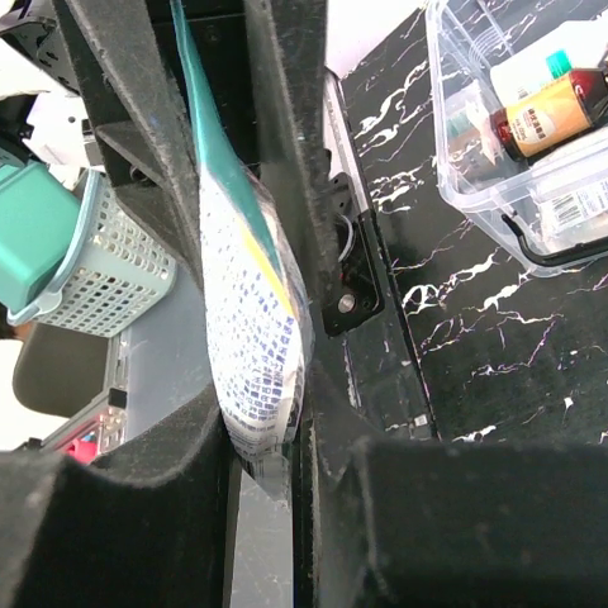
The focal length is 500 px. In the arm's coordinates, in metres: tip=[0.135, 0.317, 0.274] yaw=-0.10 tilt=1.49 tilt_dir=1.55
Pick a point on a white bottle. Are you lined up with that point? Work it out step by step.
White bottle: at (585, 43)
Spot straight below the gripper: (571, 495)
Offset right in the image ≈ 0.119 m
Offset up in the image ≈ 0.296 m
Image right, in the arm's axes = (cos(yaw), sin(yaw)) = (cos(-0.10), sin(-0.10)) = (0.995, -0.100)
Image up, in the arm's axes = (-sin(yaw), cos(yaw)) = (0.100, 0.995)
Move = offset right · image right + offset up · image up = 0.119 · (0.995, -0.100) + 0.296 · (0.100, 0.995) = (0.148, 0.283) m
Target = tip + move = (0.135, 0.317) + (0.148, 0.283) = (0.283, 0.600) m
Length of the move = √(0.148² + 0.283²) = 0.319 m
Lined up (within 0.02 m)? 0.319 ≥ 0.02, so no
